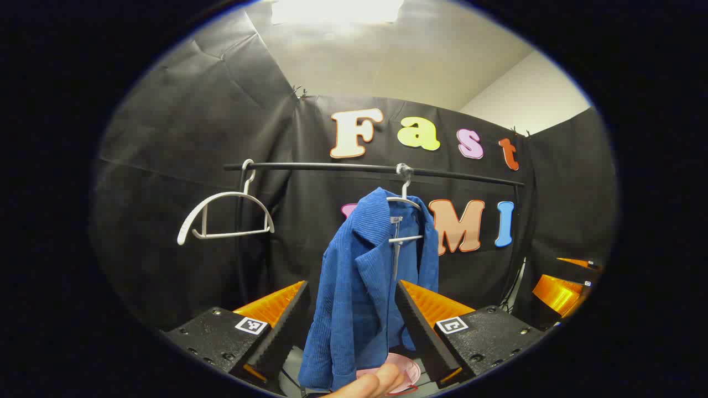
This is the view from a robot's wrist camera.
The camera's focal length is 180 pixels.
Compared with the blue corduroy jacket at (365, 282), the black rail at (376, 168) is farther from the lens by 6.8 inches.
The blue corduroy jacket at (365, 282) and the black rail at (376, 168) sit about 10.5 inches from each other.
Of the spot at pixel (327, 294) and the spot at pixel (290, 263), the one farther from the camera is the spot at pixel (290, 263).
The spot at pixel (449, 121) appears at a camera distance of 33.9 inches.
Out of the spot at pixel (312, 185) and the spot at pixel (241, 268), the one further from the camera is the spot at pixel (312, 185).
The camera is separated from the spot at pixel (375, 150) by 32.3 inches.
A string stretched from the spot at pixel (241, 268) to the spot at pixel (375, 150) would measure 30.4 inches.
